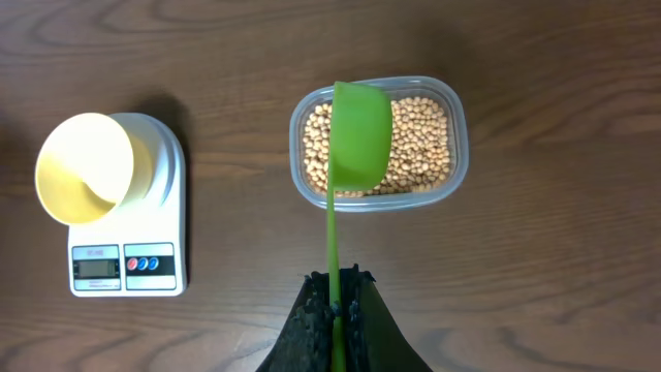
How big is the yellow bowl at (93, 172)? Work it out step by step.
Physical size: about 12.2 cm
Edge pixels: (38, 191), (140, 141)
Size in the image = sqrt((140 - 38)^2 + (191 - 141)^2) = 114 px
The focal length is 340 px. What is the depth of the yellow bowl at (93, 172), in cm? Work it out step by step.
Distance from the camera = focal length * physical size / size in the image = 340 * 12.2 / 114 = 36.4 cm
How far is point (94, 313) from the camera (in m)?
0.42
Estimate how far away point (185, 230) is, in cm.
40.6
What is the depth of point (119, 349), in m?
0.40
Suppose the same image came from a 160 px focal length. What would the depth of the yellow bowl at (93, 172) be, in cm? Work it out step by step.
Distance from the camera = focal length * physical size / size in the image = 160 * 12.2 / 114 = 17.1 cm
